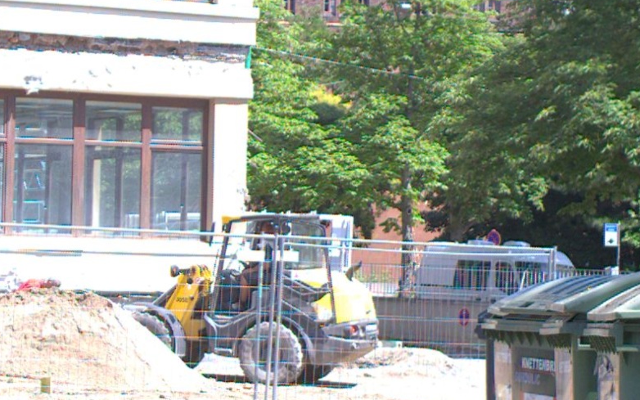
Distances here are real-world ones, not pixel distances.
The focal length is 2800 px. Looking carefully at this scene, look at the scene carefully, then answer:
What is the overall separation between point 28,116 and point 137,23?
6524 millimetres

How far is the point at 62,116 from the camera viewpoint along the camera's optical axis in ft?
177

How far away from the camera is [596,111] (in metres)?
58.2

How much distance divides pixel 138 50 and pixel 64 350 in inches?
485

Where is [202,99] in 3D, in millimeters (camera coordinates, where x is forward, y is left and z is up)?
(50035, 2091, 1786)

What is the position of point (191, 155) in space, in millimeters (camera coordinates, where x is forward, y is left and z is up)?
(49958, 2276, 793)

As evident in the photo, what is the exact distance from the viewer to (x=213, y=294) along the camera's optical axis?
4115cm

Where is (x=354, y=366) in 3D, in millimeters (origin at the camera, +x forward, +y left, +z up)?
(41276, -509, -2426)

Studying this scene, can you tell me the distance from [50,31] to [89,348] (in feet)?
38.4

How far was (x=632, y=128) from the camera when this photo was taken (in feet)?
200

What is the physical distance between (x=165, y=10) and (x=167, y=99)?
1.57 meters

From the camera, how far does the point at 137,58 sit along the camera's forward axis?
49245mm

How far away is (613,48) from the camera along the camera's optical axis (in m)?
59.8

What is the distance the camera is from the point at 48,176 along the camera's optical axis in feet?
191

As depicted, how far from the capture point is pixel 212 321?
41.1m

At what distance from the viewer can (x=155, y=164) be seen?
49324 millimetres

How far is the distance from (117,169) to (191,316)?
49.6ft
